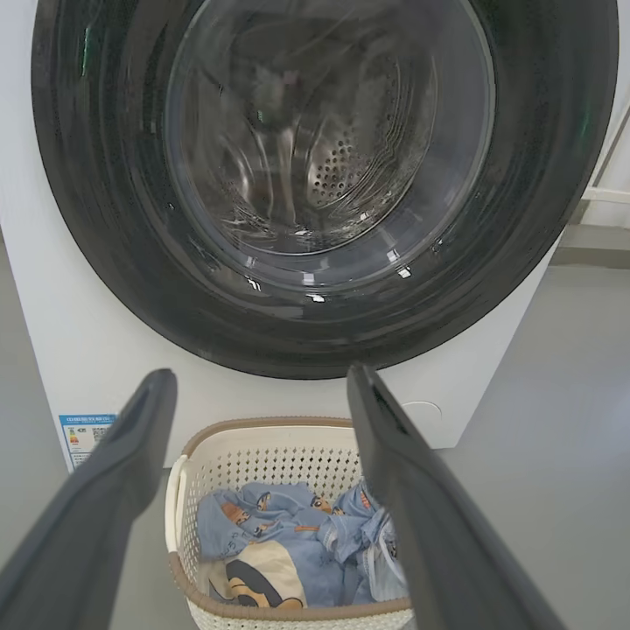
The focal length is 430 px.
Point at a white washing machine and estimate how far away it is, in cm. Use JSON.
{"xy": [288, 169], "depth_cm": 45.3}
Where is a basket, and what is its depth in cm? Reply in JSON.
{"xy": [272, 449], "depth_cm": 55.2}
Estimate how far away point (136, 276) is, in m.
0.396
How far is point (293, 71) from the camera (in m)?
0.393
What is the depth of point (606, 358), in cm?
97.8
